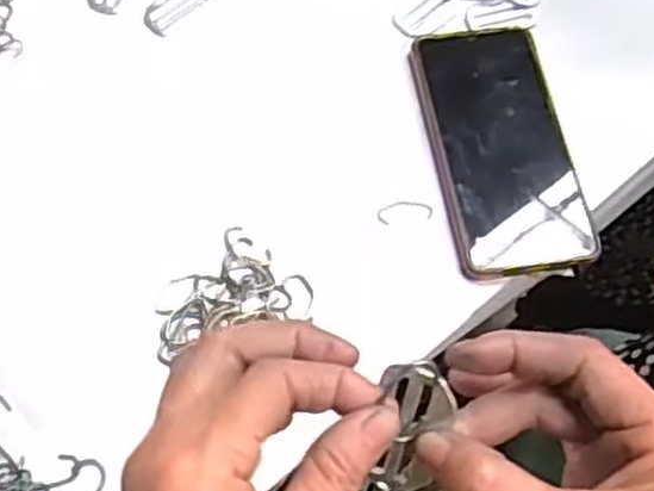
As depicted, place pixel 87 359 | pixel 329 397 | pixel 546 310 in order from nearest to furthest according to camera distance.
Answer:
pixel 329 397, pixel 87 359, pixel 546 310

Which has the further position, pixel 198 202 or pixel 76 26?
pixel 76 26

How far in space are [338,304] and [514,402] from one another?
208mm

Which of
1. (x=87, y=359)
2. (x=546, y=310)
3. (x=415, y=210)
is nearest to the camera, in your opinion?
(x=87, y=359)

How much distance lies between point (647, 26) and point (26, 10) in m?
0.41

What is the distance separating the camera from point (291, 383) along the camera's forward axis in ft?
0.84

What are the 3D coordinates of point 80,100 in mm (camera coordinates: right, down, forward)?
(-154, -90, 535)

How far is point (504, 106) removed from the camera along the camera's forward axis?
0.54 m

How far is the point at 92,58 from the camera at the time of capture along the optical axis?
0.55 meters

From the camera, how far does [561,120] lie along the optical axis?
1.770 feet

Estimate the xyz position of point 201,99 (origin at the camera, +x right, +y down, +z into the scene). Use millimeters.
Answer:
(-79, -92, 541)

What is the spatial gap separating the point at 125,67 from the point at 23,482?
26.4cm

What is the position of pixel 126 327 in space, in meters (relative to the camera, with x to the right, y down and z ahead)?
(-0.110, 0.045, 0.470)

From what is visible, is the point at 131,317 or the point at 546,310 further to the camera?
the point at 546,310

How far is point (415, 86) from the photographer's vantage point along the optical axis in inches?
21.50

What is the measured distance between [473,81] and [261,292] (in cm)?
19.2

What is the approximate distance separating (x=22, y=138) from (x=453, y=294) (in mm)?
275

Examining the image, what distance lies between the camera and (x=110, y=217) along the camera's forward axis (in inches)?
19.65

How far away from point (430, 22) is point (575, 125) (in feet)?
0.39

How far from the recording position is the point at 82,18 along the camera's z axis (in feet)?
1.83

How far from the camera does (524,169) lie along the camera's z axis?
20.24 inches

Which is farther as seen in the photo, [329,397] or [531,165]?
[531,165]

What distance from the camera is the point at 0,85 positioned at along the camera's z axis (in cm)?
53.2
